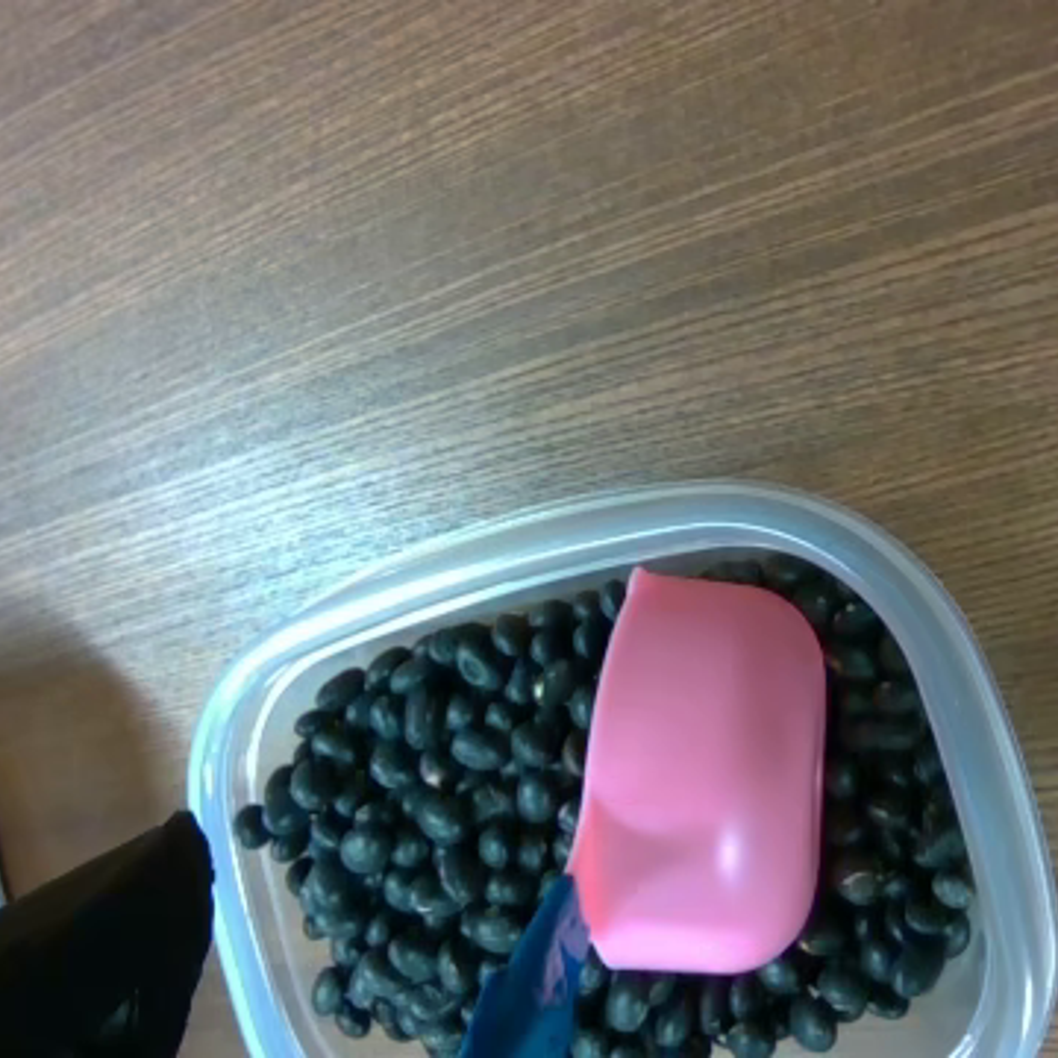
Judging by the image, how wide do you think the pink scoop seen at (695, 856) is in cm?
Around 4 cm
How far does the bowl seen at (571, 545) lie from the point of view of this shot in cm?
Around 17 cm
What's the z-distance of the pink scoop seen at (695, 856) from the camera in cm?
Around 16 cm
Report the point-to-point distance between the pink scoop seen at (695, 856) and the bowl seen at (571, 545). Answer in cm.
Around 6 cm
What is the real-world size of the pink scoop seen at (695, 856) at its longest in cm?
Around 7 cm
